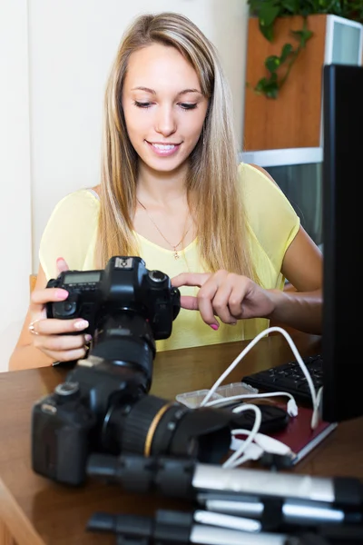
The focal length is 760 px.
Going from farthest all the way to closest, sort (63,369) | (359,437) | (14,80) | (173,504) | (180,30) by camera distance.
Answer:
(14,80)
(180,30)
(63,369)
(359,437)
(173,504)

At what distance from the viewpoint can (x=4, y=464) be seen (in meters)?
0.72

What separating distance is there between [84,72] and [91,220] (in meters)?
1.20

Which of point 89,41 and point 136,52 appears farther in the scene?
point 89,41

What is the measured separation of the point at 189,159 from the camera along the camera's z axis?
1427 millimetres

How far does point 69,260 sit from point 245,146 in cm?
179

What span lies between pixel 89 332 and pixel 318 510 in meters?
0.44

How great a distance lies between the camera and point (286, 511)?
0.56 meters

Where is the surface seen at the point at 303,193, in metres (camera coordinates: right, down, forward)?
(0.39, -0.25, 2.43)

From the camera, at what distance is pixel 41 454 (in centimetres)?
65

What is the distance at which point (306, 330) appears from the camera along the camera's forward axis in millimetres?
1218

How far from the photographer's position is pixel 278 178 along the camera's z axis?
233 cm

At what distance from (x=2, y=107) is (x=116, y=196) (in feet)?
3.09

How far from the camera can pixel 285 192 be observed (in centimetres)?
234

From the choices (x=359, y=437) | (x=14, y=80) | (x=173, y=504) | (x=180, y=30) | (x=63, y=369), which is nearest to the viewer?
(x=173, y=504)

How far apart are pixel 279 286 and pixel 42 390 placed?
712mm

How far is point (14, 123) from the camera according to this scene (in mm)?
2205

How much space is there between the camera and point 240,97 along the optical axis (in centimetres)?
302

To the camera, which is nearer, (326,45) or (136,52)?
(136,52)

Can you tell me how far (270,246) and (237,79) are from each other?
5.46ft

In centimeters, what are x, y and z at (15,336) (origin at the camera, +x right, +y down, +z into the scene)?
(-51, 20, 233)

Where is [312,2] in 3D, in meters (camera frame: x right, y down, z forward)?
(0.48, -0.99, 2.79)

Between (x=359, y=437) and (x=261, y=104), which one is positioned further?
(x=261, y=104)
